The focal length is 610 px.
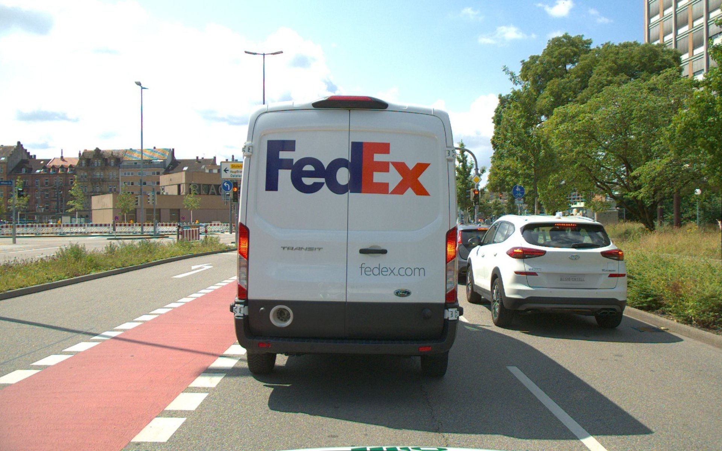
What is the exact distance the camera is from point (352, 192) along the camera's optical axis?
521 cm

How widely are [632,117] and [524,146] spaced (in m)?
14.3

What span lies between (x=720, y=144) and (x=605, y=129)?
1472 cm

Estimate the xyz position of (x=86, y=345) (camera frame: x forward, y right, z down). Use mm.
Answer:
(7334, -3387, 1424)

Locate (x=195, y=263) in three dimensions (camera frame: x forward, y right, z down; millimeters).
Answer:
(20486, -5775, 1330)

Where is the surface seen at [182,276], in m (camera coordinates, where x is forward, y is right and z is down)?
(15.93, -4.82, 1.38)

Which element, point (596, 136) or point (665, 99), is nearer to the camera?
point (665, 99)

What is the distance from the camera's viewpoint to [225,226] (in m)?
69.7

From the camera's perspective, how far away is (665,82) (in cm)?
3068

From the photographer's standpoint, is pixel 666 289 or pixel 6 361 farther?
pixel 666 289

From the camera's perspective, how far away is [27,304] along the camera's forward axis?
415 inches

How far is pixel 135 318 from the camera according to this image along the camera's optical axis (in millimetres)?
9271

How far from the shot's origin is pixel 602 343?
7936mm

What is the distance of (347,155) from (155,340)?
163 inches

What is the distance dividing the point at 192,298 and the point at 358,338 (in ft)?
23.9

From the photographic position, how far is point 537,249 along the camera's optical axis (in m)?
8.59

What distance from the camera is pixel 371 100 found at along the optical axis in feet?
16.9

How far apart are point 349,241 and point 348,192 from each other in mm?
427

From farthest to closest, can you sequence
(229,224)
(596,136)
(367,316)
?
(229,224)
(596,136)
(367,316)

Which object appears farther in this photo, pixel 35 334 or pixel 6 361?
pixel 35 334

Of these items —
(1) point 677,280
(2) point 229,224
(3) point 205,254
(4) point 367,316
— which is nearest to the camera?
(4) point 367,316

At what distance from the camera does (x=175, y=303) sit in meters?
11.1

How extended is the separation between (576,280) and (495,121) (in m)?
65.0
